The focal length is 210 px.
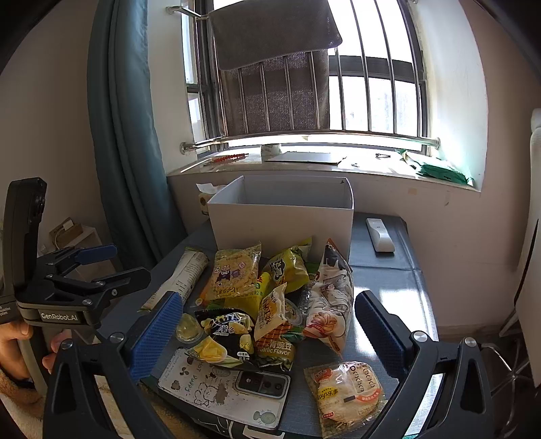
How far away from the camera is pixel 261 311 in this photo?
0.247 m

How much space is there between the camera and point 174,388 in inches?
7.43

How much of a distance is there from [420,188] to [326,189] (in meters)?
0.294

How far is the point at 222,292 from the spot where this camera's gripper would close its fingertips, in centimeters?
17.2

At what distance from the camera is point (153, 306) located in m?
0.283

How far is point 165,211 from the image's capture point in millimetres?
761

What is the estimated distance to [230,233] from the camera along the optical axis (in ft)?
1.412

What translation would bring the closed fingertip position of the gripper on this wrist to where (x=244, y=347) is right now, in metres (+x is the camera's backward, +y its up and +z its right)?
(-0.081, -0.093, -0.026)

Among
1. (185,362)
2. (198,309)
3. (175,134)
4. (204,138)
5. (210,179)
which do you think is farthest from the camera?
(204,138)

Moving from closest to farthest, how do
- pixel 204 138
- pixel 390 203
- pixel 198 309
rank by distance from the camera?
1. pixel 198 309
2. pixel 390 203
3. pixel 204 138

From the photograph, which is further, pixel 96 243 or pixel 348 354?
pixel 96 243

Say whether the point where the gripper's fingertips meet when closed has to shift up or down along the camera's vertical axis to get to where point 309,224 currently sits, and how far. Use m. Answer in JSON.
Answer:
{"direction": "up", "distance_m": 0.052}

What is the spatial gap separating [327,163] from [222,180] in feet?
1.178

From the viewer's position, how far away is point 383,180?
20.07 inches

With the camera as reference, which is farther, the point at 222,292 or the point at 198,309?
the point at 198,309

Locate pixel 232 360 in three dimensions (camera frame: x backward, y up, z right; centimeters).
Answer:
(-20.2, -14.4, -3.9)

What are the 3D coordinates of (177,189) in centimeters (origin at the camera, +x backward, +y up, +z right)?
(-79.3, 18.1, -36.7)

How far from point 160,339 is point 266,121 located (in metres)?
1.093

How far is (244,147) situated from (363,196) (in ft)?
2.900

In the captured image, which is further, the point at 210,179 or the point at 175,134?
the point at 175,134

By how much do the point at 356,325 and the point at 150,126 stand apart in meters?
0.848

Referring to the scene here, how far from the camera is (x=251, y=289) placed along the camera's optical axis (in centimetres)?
27.1

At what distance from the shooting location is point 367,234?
18.55 inches

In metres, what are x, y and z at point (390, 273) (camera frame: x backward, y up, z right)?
(-0.342, -0.076, 0.237)

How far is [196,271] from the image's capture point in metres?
0.363

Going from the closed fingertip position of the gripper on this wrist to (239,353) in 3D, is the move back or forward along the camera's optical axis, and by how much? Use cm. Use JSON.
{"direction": "forward", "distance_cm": 7.5}

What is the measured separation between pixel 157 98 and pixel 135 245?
2.181ft
